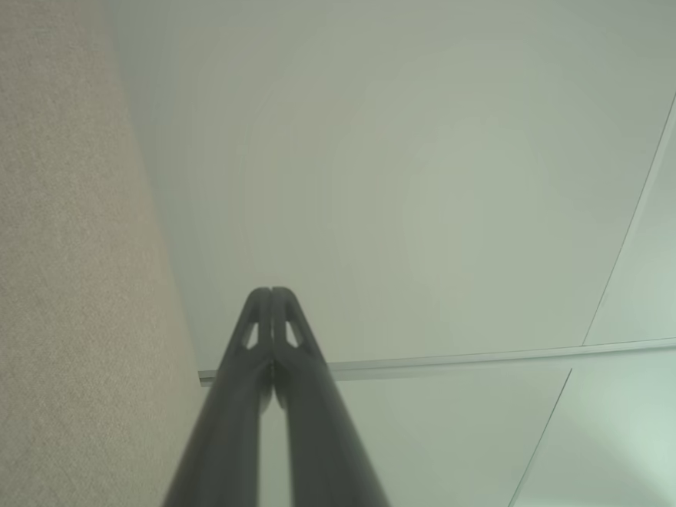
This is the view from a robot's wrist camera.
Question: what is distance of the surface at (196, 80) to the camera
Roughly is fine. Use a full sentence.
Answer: The surface at (196, 80) is at a depth of 26 in.

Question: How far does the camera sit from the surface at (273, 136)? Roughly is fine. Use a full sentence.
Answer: In camera coordinates, the surface at (273, 136) has a depth of 28 in.

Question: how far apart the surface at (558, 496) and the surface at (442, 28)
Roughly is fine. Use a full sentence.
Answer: Measured point to point, the surface at (558, 496) and the surface at (442, 28) are 60 in apart.

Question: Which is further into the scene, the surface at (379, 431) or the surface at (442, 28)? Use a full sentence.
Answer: Seen from the camera, of the surface at (379, 431) and the surface at (442, 28) the further one is the surface at (379, 431).

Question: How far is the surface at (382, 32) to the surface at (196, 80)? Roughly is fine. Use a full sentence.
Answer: A straight line from the surface at (382, 32) to the surface at (196, 80) would be 13 in long.

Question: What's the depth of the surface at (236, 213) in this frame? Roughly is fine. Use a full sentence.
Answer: The camera's distance to the surface at (236, 213) comes out to 30 in.

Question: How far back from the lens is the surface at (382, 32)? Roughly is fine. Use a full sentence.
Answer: Judging by eye, the surface at (382, 32) is 26 in from the camera.

